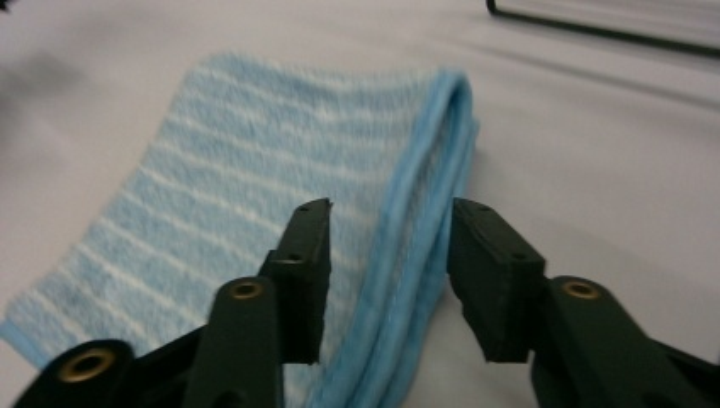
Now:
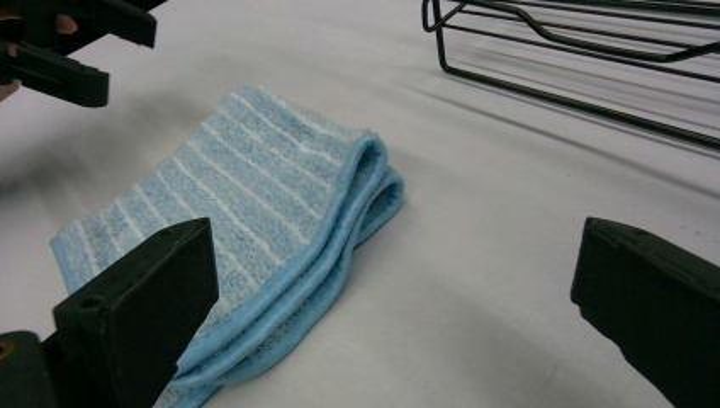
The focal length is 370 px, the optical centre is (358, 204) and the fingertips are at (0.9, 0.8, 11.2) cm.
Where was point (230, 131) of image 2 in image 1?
[213, 117]
